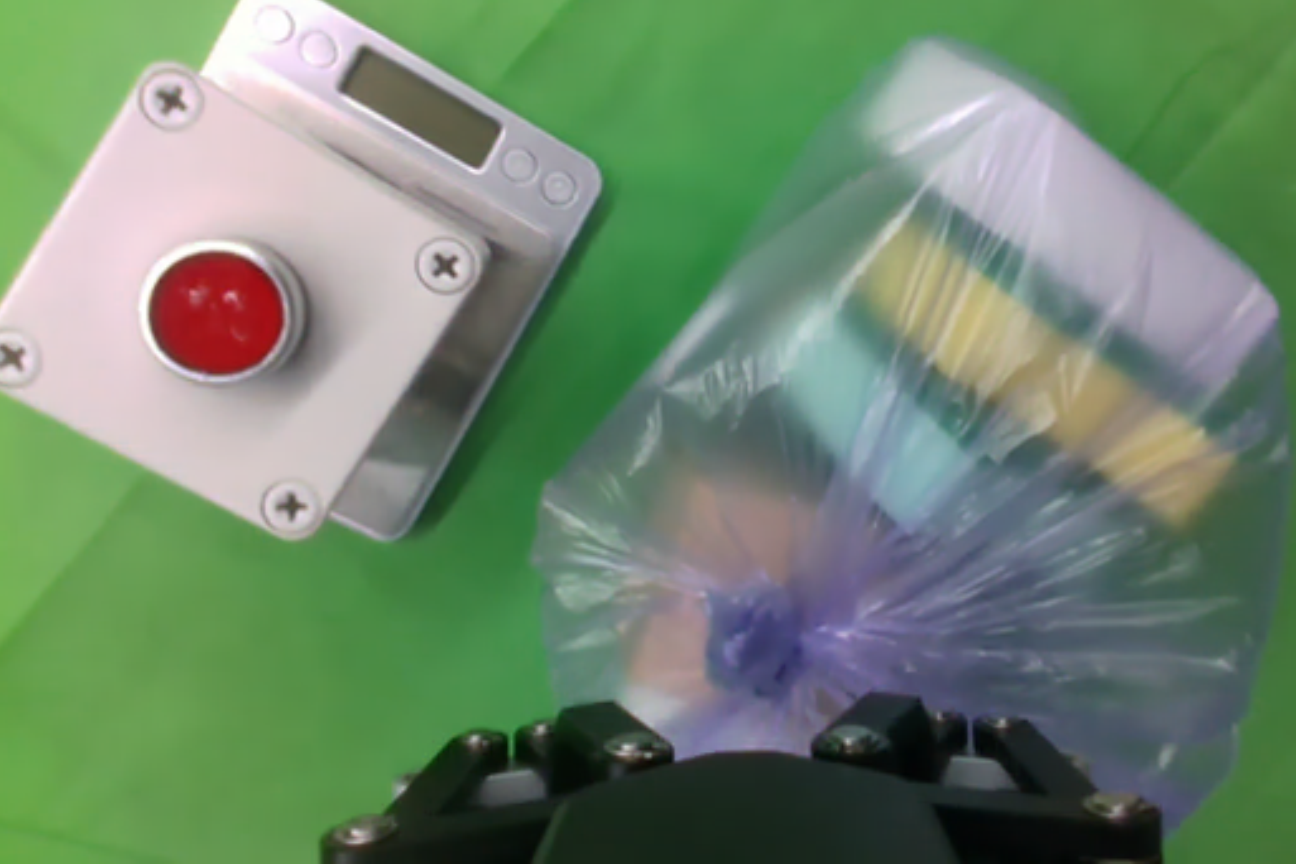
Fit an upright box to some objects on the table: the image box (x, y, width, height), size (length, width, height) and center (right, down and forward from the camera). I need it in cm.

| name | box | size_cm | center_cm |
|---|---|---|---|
| transparent purple plastic bag | [533, 40, 758, 786] | [17.8, 17.6, 11.2] | [6.8, -0.7, 30.4] |

